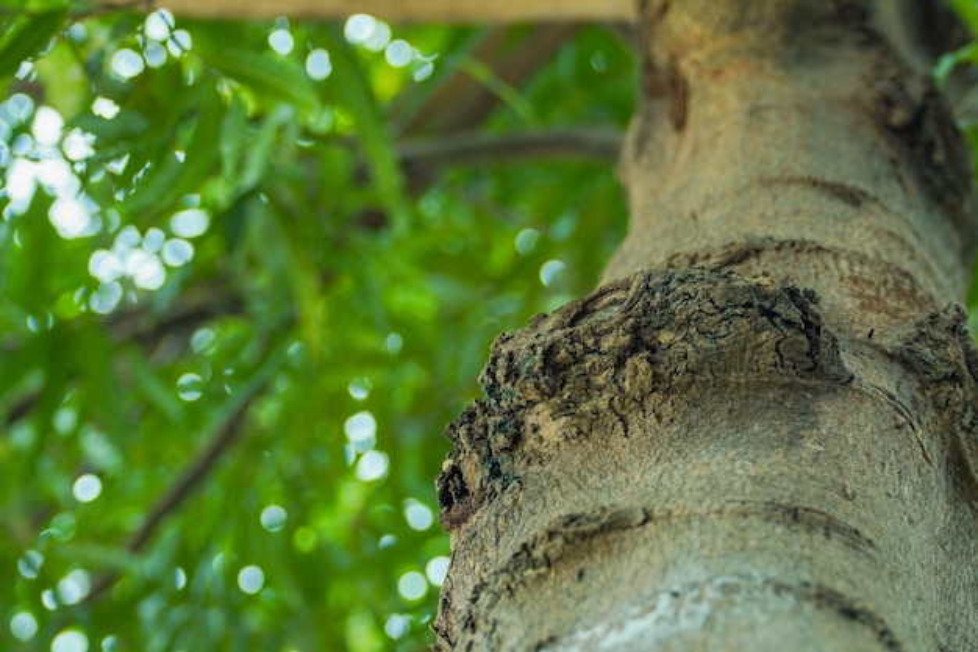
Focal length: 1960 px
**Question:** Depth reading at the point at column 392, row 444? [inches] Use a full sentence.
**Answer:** The range from the camera to the point at column 392, row 444 is 67.2 inches.

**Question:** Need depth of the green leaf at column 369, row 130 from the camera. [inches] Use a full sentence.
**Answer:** The distance between the lens and the green leaf at column 369, row 130 is 52.6 inches.

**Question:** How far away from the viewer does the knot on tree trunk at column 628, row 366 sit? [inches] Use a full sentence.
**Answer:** The camera sees the knot on tree trunk at column 628, row 366 at a depth of 34.8 inches.

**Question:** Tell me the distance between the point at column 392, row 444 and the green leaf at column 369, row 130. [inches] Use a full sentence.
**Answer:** The direct distance between the point at column 392, row 444 and the green leaf at column 369, row 130 works out to 17.3 inches.

